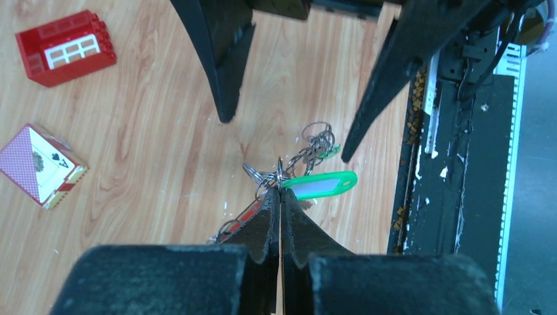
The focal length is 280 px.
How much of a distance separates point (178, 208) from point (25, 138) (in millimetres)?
208

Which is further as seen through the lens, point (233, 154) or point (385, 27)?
point (385, 27)

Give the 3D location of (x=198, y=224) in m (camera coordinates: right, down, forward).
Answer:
(-0.108, 0.082, 0.359)

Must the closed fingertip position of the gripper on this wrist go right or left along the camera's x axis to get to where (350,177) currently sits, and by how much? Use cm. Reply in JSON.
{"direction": "right", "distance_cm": 3.7}

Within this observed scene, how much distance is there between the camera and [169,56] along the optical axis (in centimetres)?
38.9

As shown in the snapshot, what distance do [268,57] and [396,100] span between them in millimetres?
184

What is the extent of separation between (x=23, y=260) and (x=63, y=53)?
275 mm

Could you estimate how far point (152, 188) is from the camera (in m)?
0.365

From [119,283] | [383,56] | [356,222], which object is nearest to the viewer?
[119,283]

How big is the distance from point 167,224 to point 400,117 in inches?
13.20

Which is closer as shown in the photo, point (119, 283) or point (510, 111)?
point (119, 283)

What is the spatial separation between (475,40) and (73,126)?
55.7cm

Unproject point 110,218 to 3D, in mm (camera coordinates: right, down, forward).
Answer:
(-222, 75, 359)

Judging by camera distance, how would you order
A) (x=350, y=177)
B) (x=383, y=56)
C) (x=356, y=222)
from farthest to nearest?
1. (x=356, y=222)
2. (x=350, y=177)
3. (x=383, y=56)

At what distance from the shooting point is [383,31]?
0.396 meters

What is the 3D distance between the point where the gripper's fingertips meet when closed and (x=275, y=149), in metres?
0.225

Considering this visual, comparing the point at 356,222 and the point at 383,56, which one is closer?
the point at 383,56

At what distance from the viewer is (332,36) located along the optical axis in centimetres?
39.5

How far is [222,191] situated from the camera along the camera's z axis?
1.197ft

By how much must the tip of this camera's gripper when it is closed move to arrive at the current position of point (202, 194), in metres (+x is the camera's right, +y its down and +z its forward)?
(-0.103, 0.027, 0.215)

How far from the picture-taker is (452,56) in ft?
1.264

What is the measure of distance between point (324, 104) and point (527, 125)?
275 millimetres

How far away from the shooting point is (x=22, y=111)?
1.237 feet

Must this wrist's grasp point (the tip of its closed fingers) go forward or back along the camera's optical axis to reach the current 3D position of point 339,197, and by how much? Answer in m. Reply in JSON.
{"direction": "forward", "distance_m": 0.216}

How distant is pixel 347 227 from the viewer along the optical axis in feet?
1.182

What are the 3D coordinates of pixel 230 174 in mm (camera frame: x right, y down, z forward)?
(-68, 19, 368)

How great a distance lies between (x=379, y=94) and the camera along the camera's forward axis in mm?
139
